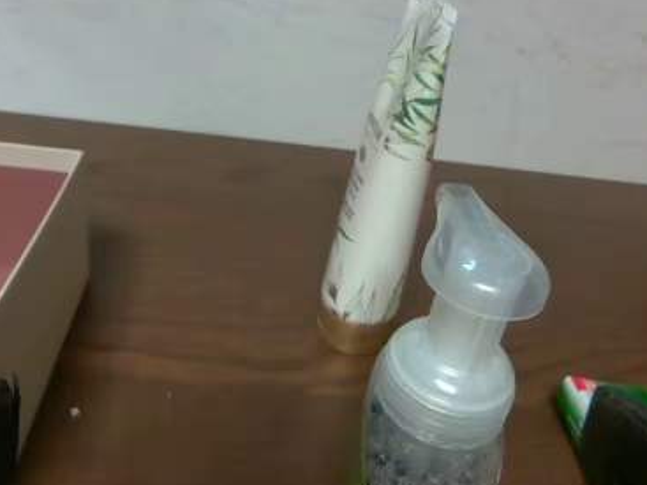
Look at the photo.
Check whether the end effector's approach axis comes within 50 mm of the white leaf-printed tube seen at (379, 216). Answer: No.
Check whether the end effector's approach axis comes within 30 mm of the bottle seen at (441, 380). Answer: No.
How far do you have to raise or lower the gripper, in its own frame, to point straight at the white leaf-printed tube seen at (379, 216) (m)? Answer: The TCP, moving up or down in the gripper's frame to center on the white leaf-printed tube seen at (379, 216), needs to go 0.053 m down.
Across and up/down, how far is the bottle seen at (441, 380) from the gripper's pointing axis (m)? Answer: In the gripper frame, pointing the fingers straight at the bottle seen at (441, 380) calls for a shift of 0.041 m right and 0.040 m down.
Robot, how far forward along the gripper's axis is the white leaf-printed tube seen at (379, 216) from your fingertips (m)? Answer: The forward offset of the white leaf-printed tube seen at (379, 216) from the gripper's fingertips along the gripper's axis is 0.205 m.
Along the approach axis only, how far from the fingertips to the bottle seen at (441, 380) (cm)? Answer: The forward offset of the bottle seen at (441, 380) from the gripper's fingertips along the gripper's axis is 6.0 cm.
